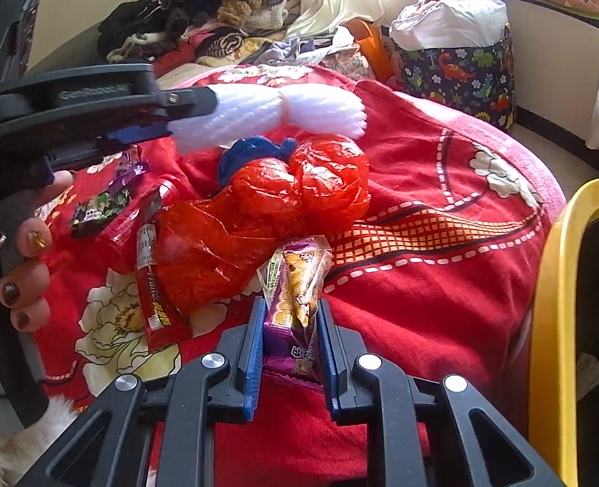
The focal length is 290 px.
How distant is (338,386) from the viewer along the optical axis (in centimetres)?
7.2

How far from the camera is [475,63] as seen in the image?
2.323 ft

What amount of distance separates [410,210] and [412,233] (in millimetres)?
15

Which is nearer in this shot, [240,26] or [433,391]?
[433,391]

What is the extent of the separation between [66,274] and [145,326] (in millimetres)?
166

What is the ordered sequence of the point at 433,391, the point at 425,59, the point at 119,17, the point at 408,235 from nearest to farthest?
the point at 433,391, the point at 408,235, the point at 425,59, the point at 119,17

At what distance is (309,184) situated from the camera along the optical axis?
6.01 inches

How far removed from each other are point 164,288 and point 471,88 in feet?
3.68

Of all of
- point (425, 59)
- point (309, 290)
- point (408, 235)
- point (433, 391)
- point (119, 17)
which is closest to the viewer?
point (433, 391)

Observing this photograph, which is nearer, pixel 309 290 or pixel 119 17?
pixel 309 290

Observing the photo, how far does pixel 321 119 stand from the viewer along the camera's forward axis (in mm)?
188

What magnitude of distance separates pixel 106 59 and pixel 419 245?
1.78 metres

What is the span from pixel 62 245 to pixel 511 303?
42.7 centimetres

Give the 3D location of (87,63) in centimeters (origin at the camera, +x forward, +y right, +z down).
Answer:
(127.0, -146.1, -123.9)

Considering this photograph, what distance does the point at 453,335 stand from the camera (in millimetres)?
135

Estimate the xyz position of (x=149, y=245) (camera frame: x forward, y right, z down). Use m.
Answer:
(0.156, -0.091, 0.002)

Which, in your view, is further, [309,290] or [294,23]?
[294,23]

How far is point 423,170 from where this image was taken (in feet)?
0.69

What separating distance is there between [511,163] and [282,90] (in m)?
0.20

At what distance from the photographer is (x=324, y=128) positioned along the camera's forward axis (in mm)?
193

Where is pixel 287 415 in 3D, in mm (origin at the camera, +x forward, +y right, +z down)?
(113, -5, 78)

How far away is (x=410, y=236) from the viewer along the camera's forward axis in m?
0.18

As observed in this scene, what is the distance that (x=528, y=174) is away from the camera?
200mm
